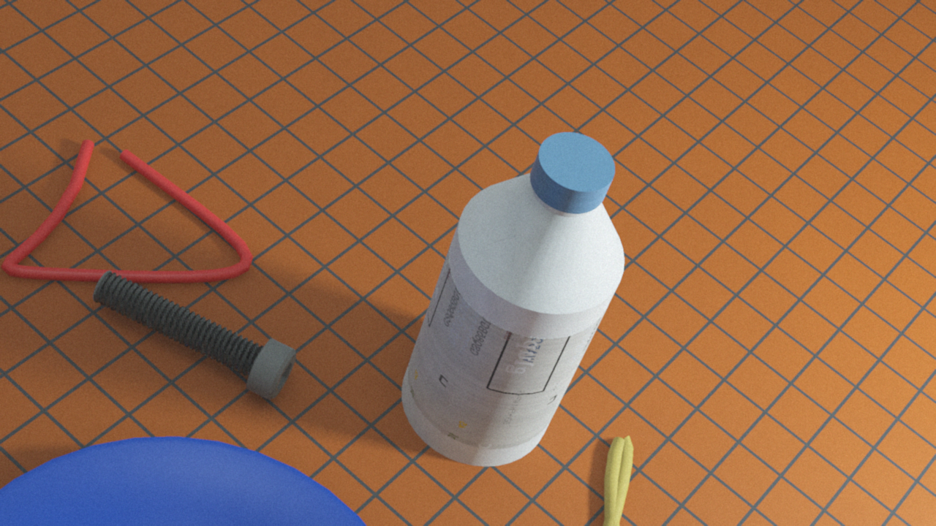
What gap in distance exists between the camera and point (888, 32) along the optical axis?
0.954 metres

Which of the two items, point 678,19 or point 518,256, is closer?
point 518,256

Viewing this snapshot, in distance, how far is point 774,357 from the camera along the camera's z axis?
769mm

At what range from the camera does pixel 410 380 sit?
0.687 meters

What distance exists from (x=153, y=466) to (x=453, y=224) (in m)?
0.213

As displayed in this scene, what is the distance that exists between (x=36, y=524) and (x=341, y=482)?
130 mm

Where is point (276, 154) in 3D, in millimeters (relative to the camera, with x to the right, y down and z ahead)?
(-96, -54, 777)

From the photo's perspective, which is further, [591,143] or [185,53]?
[185,53]

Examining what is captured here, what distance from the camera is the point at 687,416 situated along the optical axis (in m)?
0.734

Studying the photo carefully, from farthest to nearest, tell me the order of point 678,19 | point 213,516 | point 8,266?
point 678,19 → point 8,266 → point 213,516

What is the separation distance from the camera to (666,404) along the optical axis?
73.6 cm

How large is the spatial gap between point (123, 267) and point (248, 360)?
0.272 feet

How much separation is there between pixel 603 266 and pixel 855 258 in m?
0.265

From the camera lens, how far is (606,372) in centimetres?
73.9

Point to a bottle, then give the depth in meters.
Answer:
[515,306], 0.602 meters

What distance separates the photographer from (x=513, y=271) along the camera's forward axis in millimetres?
599

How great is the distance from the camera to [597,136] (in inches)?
33.00

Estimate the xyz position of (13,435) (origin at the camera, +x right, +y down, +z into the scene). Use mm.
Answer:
(-190, 72, 647)
